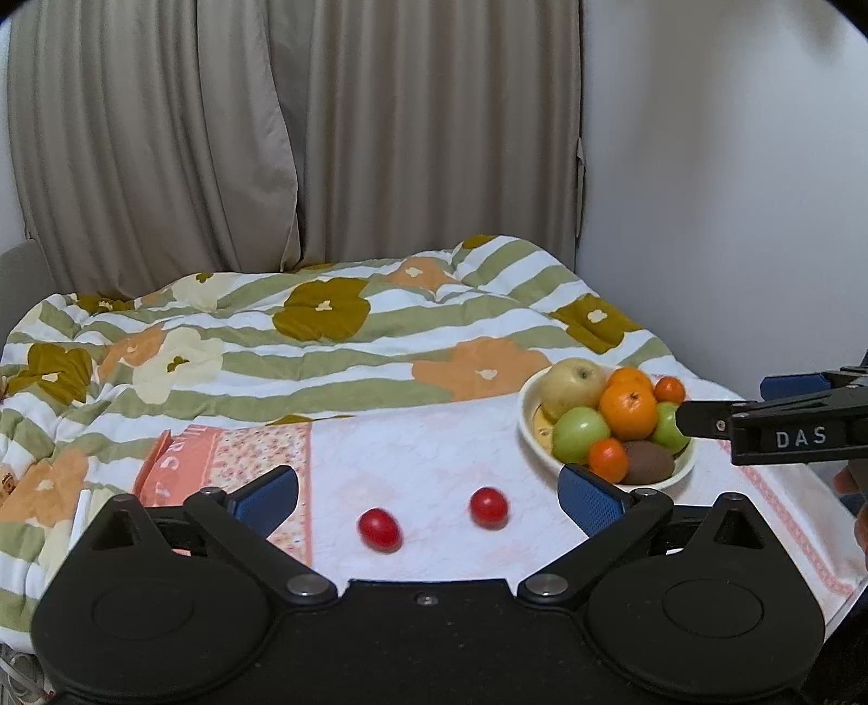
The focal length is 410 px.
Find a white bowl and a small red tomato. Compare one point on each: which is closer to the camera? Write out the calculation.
White bowl: at (529, 397), depth ≈ 41.8 cm
Small red tomato: at (489, 507), depth ≈ 31.2 cm
Comparison: 31.2 < 41.8
Closer: small red tomato
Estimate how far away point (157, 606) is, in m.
0.05
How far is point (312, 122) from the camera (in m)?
1.03
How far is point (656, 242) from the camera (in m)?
1.04
